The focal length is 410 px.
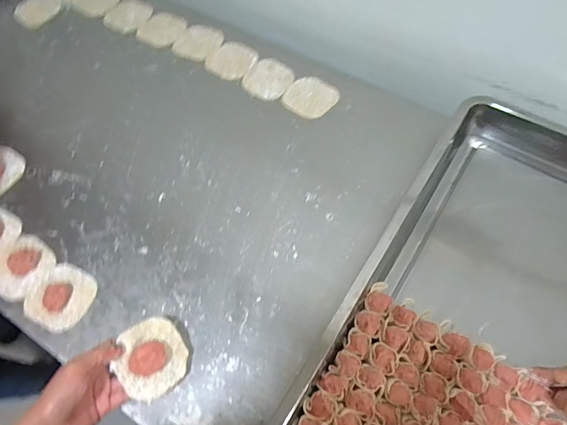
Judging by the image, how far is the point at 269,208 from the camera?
1.945ft

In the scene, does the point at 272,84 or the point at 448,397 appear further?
the point at 272,84

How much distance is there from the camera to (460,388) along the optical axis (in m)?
0.458

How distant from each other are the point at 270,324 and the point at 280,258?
0.294 feet

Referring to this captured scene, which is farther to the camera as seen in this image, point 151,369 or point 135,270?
point 135,270

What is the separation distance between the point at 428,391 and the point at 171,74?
2.018 ft

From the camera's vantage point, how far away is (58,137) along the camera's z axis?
636mm

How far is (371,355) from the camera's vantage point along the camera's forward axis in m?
0.474

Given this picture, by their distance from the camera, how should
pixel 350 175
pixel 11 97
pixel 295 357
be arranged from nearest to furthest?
pixel 295 357 < pixel 350 175 < pixel 11 97

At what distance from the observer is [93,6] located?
79.1cm

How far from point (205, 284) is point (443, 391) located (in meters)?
0.307

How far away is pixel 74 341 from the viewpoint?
1.679 ft

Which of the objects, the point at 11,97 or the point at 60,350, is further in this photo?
the point at 11,97

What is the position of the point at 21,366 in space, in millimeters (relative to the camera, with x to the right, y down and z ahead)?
(-617, 363, 964)

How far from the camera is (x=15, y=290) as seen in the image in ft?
1.769

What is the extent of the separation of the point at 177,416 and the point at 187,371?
0.048 meters

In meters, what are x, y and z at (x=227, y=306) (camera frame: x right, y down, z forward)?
(-0.071, 0.120, 0.529)

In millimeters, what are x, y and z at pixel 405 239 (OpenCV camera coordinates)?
(165, 36, 564)

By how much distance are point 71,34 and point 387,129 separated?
1.993ft

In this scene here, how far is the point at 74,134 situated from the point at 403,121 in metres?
0.514

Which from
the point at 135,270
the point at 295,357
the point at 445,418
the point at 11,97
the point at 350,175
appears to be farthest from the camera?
the point at 11,97

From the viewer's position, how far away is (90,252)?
1.855 feet

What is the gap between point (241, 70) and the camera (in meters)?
0.719
